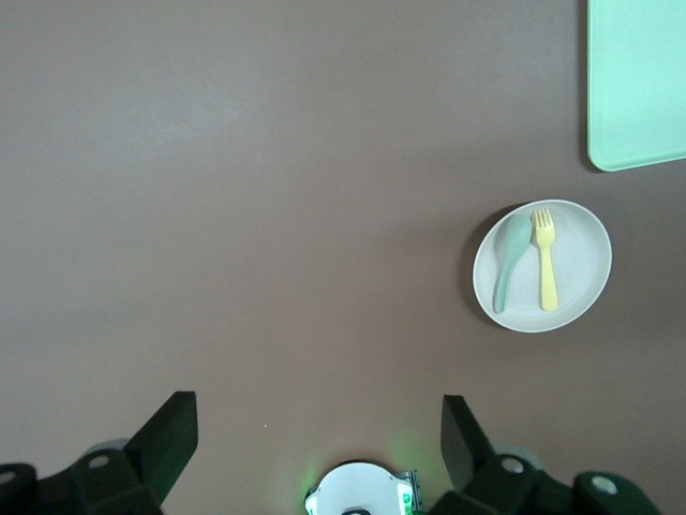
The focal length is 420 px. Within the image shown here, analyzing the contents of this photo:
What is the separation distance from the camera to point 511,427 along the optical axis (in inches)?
27.40

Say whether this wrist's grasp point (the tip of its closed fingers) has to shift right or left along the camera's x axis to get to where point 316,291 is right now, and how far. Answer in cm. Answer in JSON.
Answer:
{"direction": "left", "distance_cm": 3.3}

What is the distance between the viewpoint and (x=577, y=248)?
0.601m

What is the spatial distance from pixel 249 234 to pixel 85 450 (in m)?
0.476

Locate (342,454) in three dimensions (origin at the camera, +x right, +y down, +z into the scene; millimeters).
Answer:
(-7, 327, 704)

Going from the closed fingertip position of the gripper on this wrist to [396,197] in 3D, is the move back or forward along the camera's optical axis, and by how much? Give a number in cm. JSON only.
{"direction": "forward", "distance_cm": 41.0}

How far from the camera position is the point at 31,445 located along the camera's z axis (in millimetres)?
683

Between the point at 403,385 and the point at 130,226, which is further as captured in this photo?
the point at 403,385

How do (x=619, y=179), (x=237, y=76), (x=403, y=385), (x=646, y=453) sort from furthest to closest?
(x=646, y=453), (x=403, y=385), (x=619, y=179), (x=237, y=76)

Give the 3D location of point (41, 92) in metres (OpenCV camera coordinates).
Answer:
(-0.387, -0.214, 0.522)

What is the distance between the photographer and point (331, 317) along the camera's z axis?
0.626 meters

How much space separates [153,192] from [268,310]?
0.229 m

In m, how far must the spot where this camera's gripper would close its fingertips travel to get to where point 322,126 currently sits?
0.449

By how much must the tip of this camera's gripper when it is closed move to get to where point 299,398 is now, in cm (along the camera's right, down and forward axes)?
(-6.5, 15.8, 50.4)

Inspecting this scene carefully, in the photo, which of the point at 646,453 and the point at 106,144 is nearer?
the point at 106,144

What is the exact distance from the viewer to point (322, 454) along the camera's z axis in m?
0.703

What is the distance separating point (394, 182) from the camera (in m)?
0.569

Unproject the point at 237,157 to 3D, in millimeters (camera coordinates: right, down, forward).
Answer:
(-145, -140, 552)

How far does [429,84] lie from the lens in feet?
1.743

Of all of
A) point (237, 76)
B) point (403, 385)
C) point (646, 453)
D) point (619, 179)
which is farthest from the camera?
point (646, 453)

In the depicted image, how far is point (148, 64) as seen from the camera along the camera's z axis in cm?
51.6

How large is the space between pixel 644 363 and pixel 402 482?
444 mm

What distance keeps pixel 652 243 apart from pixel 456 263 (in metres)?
0.291

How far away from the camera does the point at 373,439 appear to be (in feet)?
2.284

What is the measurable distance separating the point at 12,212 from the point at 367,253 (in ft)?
1.620

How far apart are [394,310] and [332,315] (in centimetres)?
9.4
